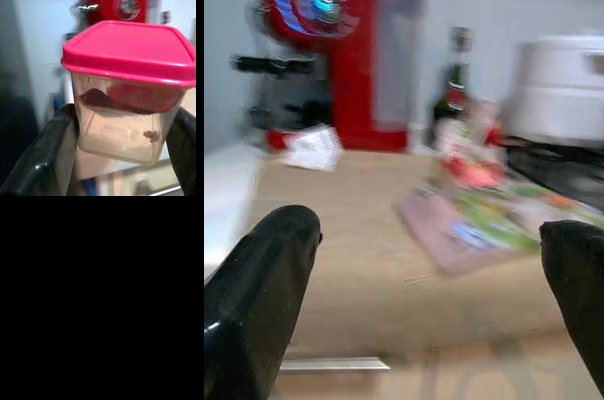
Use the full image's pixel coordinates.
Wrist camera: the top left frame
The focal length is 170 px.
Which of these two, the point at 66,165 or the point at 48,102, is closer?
the point at 66,165

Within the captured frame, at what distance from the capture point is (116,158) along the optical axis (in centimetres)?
11.0

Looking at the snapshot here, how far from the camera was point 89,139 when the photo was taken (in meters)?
0.106

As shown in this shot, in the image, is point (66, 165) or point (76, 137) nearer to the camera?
point (66, 165)

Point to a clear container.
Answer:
(128, 126)

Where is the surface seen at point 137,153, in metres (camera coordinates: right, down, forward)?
(0.025, 0.035, 0.102)

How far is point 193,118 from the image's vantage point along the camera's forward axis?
0.073 meters

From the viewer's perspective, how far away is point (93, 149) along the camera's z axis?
11.1 cm

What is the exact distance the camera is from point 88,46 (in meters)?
0.074

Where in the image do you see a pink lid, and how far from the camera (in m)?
(133,51), 0.070 m

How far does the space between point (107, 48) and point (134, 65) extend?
0.017 metres

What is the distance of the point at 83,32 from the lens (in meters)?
0.096

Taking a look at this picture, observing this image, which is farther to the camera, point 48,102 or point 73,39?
point 48,102

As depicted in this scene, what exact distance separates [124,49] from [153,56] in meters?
0.014

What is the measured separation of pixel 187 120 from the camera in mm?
73

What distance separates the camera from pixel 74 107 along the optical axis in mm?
87

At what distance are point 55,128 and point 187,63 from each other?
0.057m

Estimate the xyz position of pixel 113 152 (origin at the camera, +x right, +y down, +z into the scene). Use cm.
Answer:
(1.0, 3.6, 10.8)

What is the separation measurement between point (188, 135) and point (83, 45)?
0.060 metres
